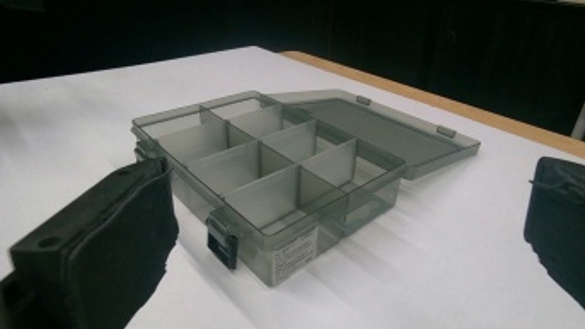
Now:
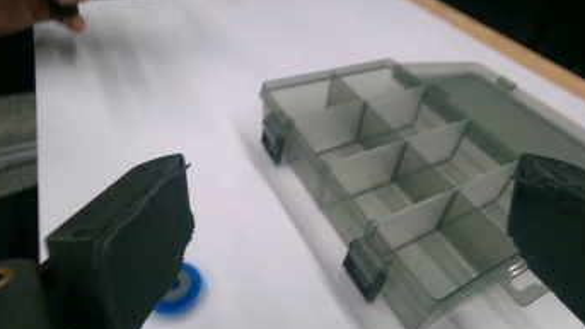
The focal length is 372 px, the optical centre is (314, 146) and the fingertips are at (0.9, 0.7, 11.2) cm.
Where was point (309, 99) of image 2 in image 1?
[180, 129]
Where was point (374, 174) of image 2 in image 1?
[237, 174]
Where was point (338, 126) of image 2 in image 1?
[207, 144]
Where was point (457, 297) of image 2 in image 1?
[289, 232]
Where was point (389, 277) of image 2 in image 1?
[240, 238]
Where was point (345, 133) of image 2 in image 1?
[215, 151]
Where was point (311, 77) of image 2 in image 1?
[180, 112]
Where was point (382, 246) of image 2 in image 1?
[230, 213]
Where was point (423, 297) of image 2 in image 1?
[260, 236]
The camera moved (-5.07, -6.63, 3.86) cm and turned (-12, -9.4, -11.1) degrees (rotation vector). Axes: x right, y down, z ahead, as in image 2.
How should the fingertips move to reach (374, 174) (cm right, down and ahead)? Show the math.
Match in image 1: (237, 174)
Lens distortion: small
Without the rotation = (237, 174) rotated by (12, 9.4, 11.1) degrees = (302, 87)
Parallax in y = 87 - 174 = -87 px
Pixels from centre = 87 - 146 = -59 px
Depth = (focal length * move down - pixels from centre * move ahead) / parallax = (372 * (-6.63) - (-59) * 3.86) / (-87) = (-2466.36 - (-227.74)) / (-87) = -2238.62 / (-87) = 25.7 cm
Right of the camera = (x - centre x) * depth / focal length = (374 - 314) * 25.7 / 372 = 4.1 cm
Down from the camera = (y - centre y) * depth / focal length = (174 - 146) * 25.7 / 372 = 1.9 cm
From the fingertips = (right, down, depth) - fingertips = (4.1, 1.9, 25.7) - (0.9, 0.7, 11.2) = (3.2, 1.2, 14.5) cm
Between the fingers? no
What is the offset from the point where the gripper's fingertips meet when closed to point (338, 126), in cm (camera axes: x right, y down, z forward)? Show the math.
Match in image 1: (207, 144)
Lens distortion: small
Without the rotation = (207, 144) rotated by (12, 9.4, 11.1) degrees = (278, 52)
Parallax in y = 52 - 126 = -74 px
Pixels from centre = 52 - 146 = -94 px
Depth = (focal length * move down - pixels from centre * move ahead) / parallax = (372 * (-6.63) - (-94) * 3.86) / (-74) = (-2466.36 - (-362.84)) / (-74) = -2103.52 / (-74) = 28.4 cm
Right of the camera = (x - centre x) * depth / focal length = (338 - 314) * 28.4 / 372 = 1.8 cm
Down from the camera = (y - centre y) * depth / focal length = (126 - 146) * 28.4 / 372 = -1.5 cm
From the fingertips = (right, down, depth) - fingertips = (1.8, -1.5, 28.4) - (0.9, 0.7, 11.2) = (0.9, -2.2, 17.2) cm
Between the fingers? no
